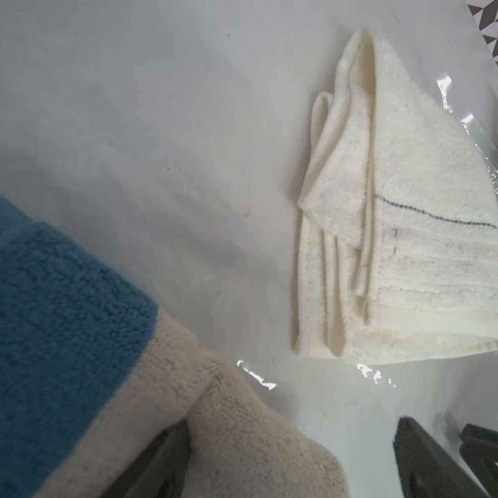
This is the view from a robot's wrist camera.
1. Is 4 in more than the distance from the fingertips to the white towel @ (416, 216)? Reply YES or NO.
NO
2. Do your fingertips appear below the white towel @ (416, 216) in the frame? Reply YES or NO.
YES
